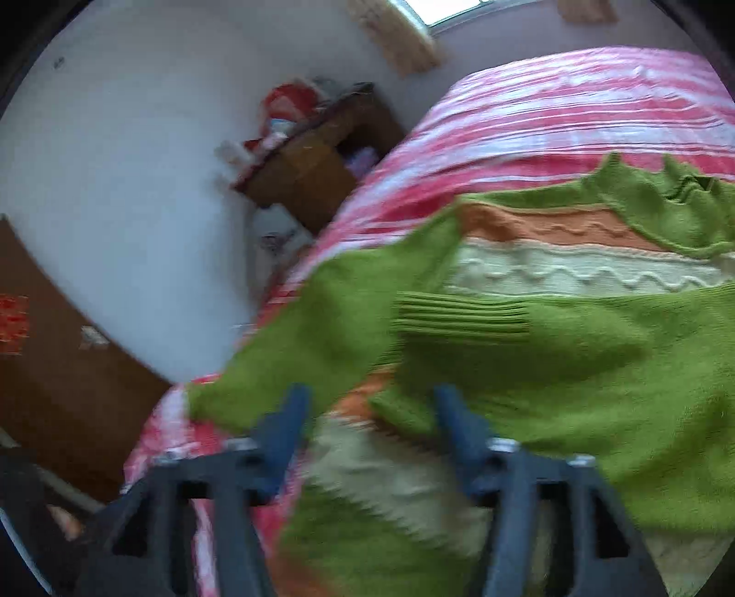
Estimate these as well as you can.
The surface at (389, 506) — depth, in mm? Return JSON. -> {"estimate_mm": 105}
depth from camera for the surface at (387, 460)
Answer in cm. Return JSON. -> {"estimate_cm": 11.8}
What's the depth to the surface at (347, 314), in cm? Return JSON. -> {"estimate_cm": 19.3}
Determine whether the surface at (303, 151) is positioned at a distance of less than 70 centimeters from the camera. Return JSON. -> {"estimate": false}
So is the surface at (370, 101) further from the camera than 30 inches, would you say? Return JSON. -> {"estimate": true}
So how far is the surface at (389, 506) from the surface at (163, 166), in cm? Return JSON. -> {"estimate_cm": 198.2}
